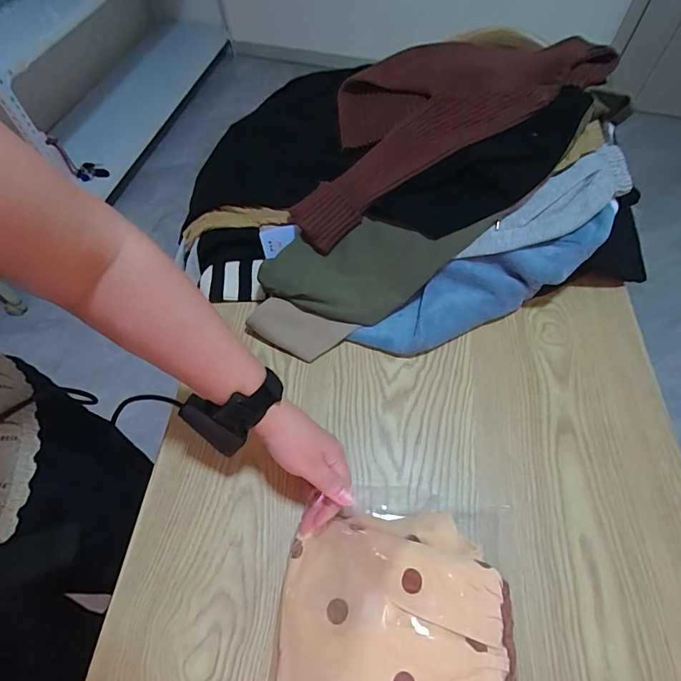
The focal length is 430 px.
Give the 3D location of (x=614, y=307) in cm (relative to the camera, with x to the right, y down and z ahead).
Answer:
(39.2, -4.7, 61.6)

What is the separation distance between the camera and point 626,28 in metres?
2.050

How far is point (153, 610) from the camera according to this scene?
1.337 ft

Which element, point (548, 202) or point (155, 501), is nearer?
point (155, 501)

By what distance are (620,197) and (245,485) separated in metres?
0.618

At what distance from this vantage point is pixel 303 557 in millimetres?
408

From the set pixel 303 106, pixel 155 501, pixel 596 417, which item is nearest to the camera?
pixel 155 501

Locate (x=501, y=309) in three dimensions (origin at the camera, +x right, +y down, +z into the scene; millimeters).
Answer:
(218, -42, 580)

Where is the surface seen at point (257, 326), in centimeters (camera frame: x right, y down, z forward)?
(-10.6, -1.8, 55.0)

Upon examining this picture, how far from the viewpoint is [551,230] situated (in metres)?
0.561

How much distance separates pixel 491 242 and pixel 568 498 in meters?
0.318

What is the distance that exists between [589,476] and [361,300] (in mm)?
334

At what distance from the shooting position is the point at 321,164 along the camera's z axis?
2.084 ft

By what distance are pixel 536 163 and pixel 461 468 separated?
1.319ft

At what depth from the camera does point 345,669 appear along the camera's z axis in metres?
0.341

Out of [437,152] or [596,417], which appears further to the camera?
[437,152]

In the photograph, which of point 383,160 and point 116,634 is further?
point 383,160

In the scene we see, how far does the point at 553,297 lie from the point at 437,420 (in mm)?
264

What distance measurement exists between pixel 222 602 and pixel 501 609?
0.255 m

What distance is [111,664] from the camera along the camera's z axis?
387 mm

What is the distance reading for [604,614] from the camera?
1.340ft

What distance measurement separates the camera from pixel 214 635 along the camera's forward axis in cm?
39.7

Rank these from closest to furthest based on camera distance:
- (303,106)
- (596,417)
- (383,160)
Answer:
(596,417)
(383,160)
(303,106)
